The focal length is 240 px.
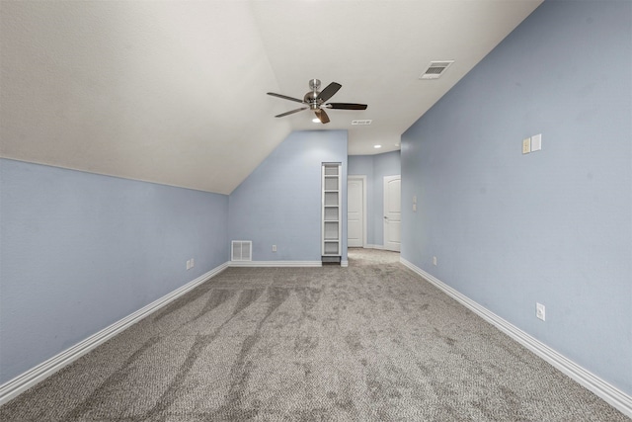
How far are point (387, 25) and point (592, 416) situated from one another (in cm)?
293

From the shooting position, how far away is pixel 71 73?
1.29 m

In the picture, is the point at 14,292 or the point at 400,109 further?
the point at 400,109

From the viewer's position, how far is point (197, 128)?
98.2 inches

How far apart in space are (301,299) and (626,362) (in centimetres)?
250

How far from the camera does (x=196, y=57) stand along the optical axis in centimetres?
188

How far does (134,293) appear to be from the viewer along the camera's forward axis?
7.55 ft

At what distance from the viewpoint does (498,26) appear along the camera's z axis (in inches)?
81.2

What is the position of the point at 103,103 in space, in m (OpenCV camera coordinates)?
(-1.37, -0.70, 1.54)

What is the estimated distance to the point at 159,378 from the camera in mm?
1553

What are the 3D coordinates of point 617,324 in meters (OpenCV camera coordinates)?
(1.73, 0.65, 1.37)

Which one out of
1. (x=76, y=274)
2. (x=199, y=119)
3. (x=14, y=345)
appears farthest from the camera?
(x=199, y=119)

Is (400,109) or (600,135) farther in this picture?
(400,109)

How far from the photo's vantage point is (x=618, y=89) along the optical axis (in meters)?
1.37

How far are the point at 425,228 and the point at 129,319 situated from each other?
3966 mm

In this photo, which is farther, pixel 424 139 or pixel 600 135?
pixel 424 139

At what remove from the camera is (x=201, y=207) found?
144 inches

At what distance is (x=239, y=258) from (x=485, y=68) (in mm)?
4593

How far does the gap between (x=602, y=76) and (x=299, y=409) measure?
2643mm

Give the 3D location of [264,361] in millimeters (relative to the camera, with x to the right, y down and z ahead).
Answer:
(-377, 1093, 1738)

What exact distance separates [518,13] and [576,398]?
275 centimetres

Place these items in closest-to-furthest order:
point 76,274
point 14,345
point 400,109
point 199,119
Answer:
point 14,345
point 76,274
point 199,119
point 400,109

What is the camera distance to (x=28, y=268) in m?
1.44
